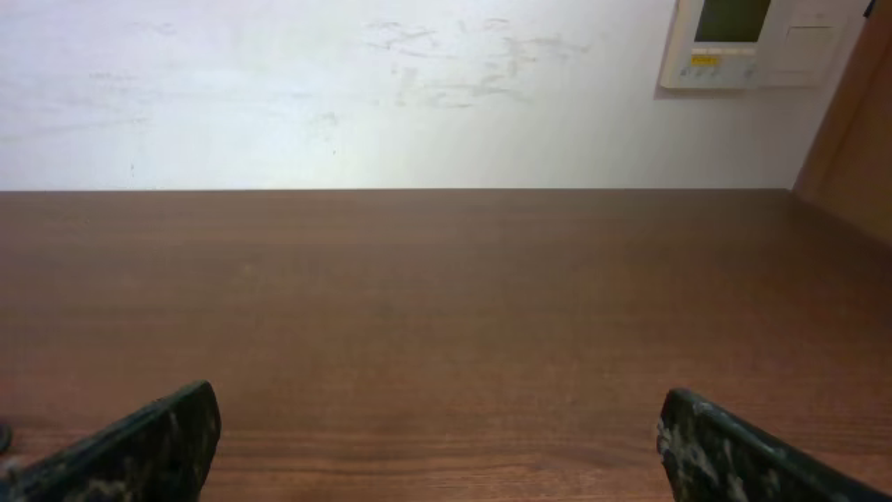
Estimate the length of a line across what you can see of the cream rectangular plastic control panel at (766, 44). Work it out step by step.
Actual size ≈ 21.0 cm
Edges: (669, 44), (835, 44)
Apparent size = 835 − 669 = 166 px
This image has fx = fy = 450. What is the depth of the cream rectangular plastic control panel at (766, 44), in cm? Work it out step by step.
Depth = focal length × actual size / apparent size = 450 × 21.0 / 166 = 56.9 cm
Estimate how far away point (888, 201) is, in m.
0.52
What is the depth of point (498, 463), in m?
0.27
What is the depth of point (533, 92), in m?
0.57
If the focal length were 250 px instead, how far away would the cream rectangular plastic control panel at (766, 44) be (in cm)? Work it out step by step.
Depth = focal length × actual size / apparent size = 250 × 21.0 / 166 = 31.6 cm
